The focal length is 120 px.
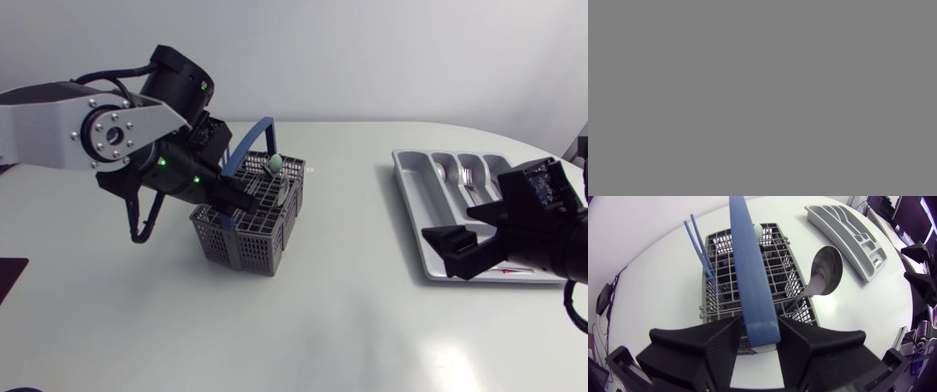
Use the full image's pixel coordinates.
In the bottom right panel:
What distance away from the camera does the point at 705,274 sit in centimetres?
18.2

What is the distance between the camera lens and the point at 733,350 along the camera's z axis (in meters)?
0.080

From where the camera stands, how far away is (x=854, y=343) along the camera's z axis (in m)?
0.036

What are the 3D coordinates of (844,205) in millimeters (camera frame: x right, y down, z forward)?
(597, -544, 546)

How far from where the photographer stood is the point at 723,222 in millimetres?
427

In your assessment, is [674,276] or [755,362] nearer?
[755,362]

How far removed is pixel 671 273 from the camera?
1.094 ft

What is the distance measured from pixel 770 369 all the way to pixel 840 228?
501mm

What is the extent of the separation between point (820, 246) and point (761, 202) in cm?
35.3

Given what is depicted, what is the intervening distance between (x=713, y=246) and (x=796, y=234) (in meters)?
0.284

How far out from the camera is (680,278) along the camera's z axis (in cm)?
32.1

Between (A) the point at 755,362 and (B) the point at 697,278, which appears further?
(B) the point at 697,278

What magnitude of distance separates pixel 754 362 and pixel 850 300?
0.292m

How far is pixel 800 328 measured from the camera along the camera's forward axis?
0.206 ft

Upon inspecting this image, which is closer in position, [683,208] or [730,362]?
[730,362]

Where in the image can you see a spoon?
(826, 269)

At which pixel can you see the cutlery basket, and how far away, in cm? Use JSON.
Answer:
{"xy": [787, 256], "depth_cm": 18.8}

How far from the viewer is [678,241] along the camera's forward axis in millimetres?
402

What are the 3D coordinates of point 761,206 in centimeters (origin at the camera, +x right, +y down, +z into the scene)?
(1.9, -35.7, 47.9)
